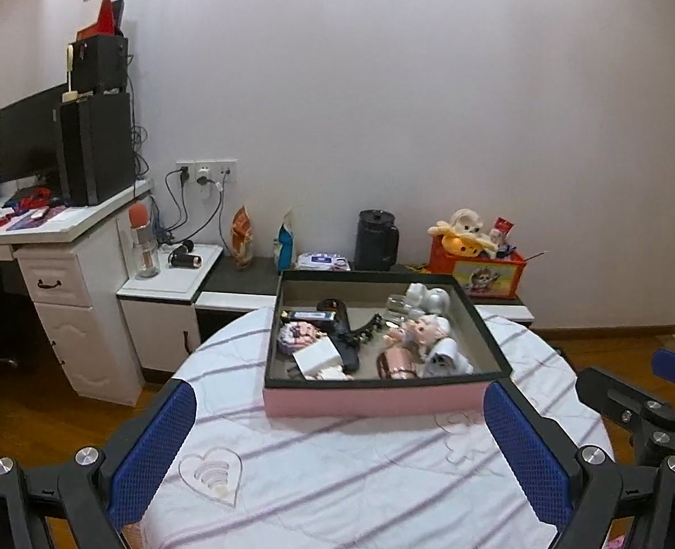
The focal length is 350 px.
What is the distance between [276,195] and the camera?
1272 millimetres

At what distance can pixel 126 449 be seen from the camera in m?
0.069

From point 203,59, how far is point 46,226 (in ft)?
2.581

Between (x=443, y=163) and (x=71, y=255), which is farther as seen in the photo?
(x=443, y=163)

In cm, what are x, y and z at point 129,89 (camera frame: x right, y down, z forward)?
(-78.4, -70.3, 100.9)

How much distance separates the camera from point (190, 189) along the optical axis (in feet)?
4.057

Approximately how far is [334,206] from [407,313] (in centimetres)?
83.6

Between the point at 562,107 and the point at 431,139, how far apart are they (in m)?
0.606

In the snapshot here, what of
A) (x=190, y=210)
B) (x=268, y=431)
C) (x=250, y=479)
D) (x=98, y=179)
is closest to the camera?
(x=250, y=479)

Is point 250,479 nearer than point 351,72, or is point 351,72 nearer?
point 250,479

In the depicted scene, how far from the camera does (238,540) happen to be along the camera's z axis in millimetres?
221

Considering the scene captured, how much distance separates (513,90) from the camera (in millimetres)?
1066

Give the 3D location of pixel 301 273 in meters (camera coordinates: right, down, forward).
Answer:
(-0.055, -0.002, 0.533)

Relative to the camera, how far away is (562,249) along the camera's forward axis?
1.373 m

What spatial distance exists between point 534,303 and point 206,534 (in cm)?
167.7

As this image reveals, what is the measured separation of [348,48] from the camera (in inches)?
40.32

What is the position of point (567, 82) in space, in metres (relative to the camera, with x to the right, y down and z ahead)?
(0.937, -0.785, 1.027)

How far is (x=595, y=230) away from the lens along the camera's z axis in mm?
1322

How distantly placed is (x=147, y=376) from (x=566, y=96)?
2046 millimetres

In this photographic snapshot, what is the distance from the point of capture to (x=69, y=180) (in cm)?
86.4

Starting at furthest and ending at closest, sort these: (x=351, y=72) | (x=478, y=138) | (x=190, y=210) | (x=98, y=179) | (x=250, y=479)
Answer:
(x=190, y=210) → (x=478, y=138) → (x=351, y=72) → (x=98, y=179) → (x=250, y=479)

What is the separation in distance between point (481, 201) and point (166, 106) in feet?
4.193

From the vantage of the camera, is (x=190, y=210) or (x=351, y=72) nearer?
(x=351, y=72)
